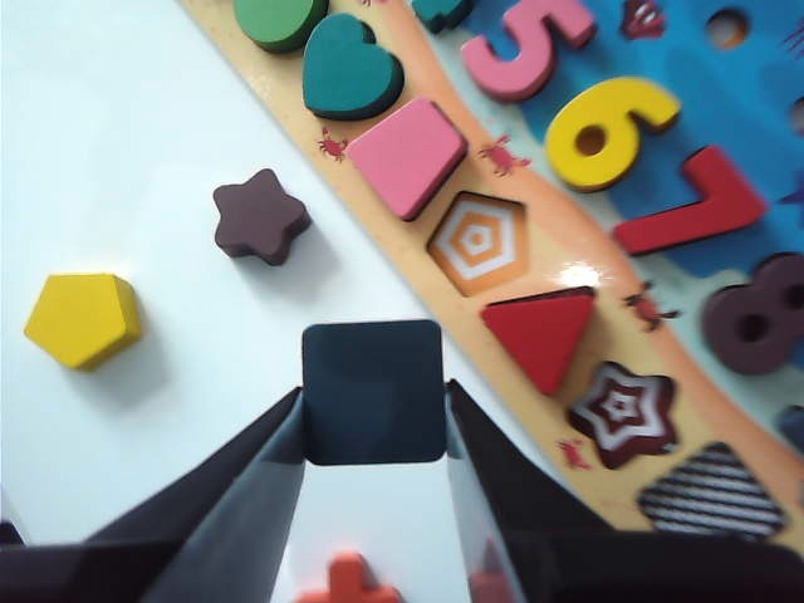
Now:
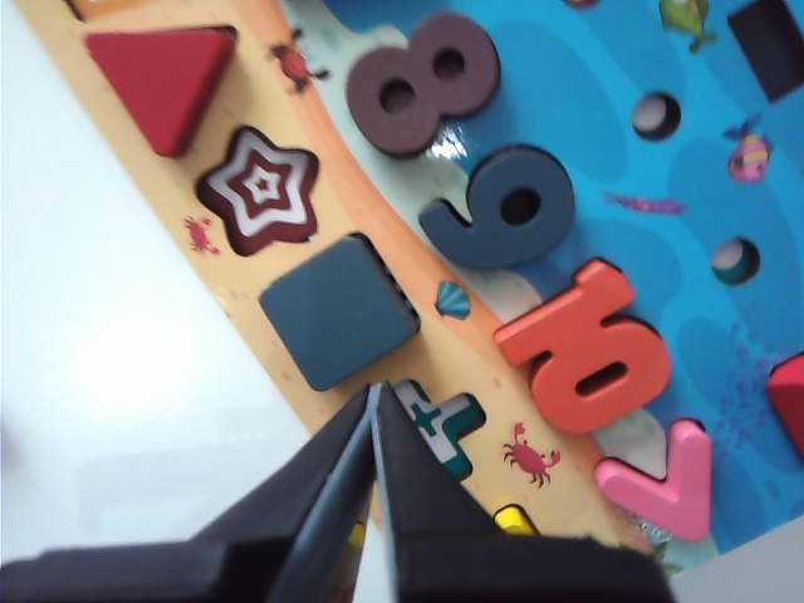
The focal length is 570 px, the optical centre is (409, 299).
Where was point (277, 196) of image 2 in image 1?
[634, 414]
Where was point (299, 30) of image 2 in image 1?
[649, 282]
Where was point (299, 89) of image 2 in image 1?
[652, 328]
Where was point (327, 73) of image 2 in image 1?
[677, 312]
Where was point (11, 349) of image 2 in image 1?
[426, 566]
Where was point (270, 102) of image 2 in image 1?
[626, 340]
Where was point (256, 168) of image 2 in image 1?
[613, 393]
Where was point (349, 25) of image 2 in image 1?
[694, 272]
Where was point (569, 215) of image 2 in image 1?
out of view
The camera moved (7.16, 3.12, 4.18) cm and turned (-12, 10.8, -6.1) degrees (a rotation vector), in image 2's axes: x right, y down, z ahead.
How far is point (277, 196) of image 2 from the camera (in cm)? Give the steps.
Same point in image 1: (634, 414)
Lens distortion: small
With the camera's turn undone = (634, 414) rotated by (12, -10.8, 6.1) degrees = (507, 306)
Disparity in x = 507 − 277 = 230 px
Pixels from centre = 507 − 409 = 98 px
Depth = (focal length × move right − pixels from centre × move ahead) ÷ disparity = (570 × 7.16 − 98 × 4.18) ÷ 230 = (4081.2 − 409.64) ÷ 230 = 3671.56 ÷ 230 = 16.0 cm
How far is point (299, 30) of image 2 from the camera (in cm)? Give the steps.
Same point in image 1: (649, 282)
Lens distortion: small
With the camera's turn undone = (649, 282) rotated by (12, -10.8, 6.1) degrees = (541, 184)
Disparity in x = 541 − 299 = 242 px
Pixels from centre = 541 − 409 = 132 px
Depth = (focal length × move right − pixels from centre × move ahead) ÷ disparity = (570 × 7.16 − 132 × 4.18) ÷ 242 = (4081.2 − 551.76) ÷ 242 = 3529.44 ÷ 242 = 14.6 cm
